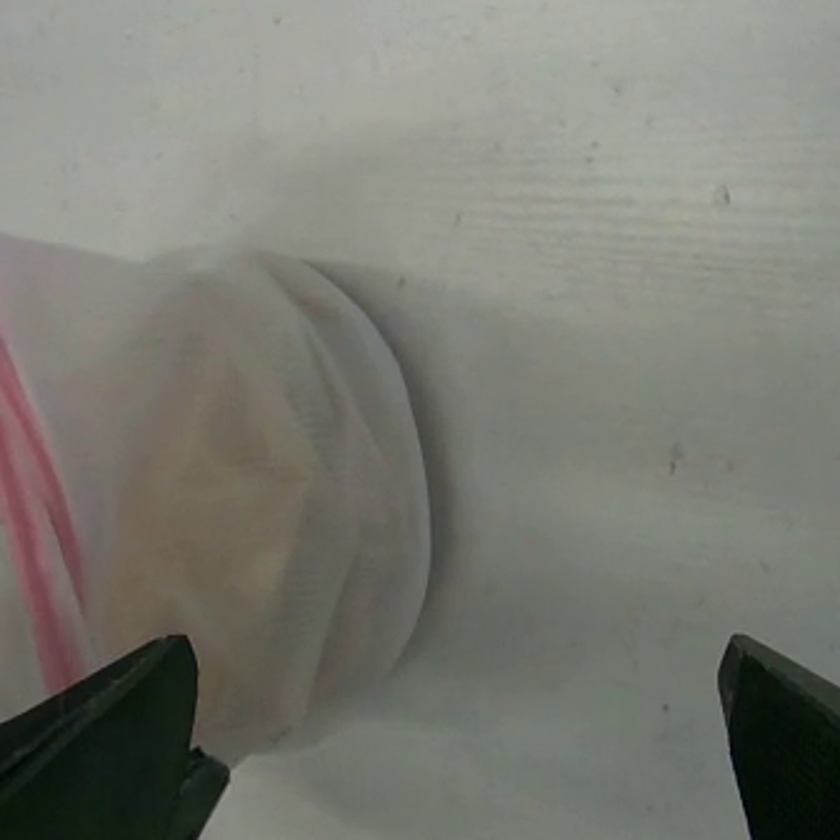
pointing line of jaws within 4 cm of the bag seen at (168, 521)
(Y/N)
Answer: N
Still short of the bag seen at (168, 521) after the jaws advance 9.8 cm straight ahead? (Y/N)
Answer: N
